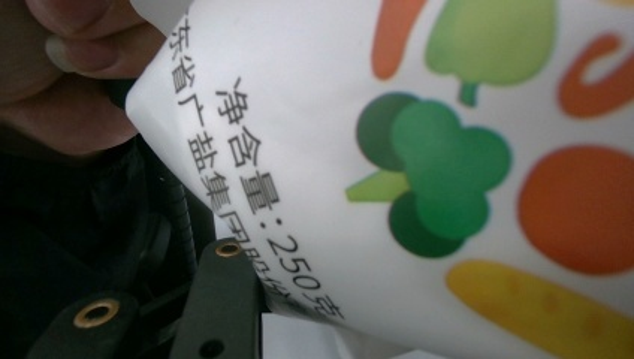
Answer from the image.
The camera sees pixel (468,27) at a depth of 4.0 cm.
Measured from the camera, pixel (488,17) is 4.0 cm away.
